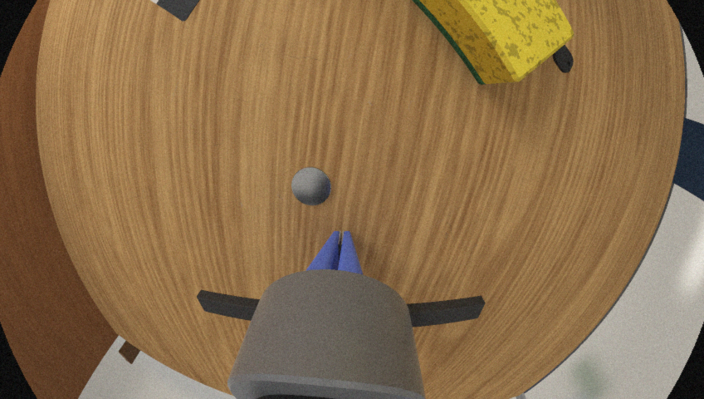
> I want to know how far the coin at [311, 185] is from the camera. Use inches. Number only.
5.3
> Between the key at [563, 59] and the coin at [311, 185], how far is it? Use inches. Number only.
7.7
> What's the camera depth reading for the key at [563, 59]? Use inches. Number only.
3.5
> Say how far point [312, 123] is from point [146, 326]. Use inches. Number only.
17.5
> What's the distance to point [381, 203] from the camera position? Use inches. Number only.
5.5
